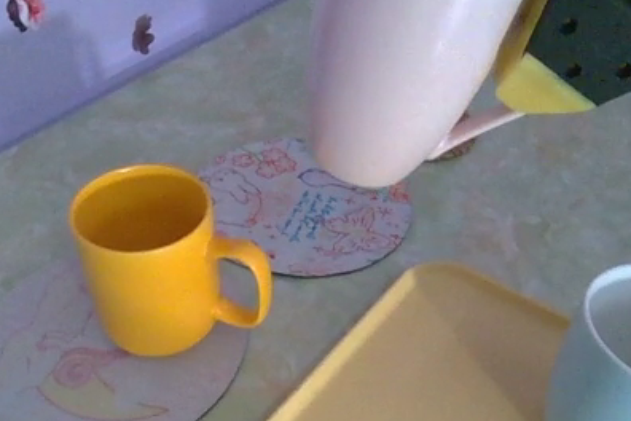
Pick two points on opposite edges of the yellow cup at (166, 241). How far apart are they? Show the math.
True size: about 11.3 cm
Edges: (141, 167), (200, 340)
Size in the image = sqrt((200 - 141)^2 + (340 - 167)^2) = 183 px
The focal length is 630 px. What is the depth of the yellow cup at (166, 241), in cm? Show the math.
Distance = focal length * true size / size in the image = 630 * 11.3 / 183 = 38.9 cm
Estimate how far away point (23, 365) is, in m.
0.402
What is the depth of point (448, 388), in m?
0.388
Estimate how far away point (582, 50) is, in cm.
23.1
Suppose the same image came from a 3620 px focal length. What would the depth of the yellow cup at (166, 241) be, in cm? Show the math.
Distance = focal length * true size / size in the image = 3620 * 11.3 / 183 = 223.5 cm
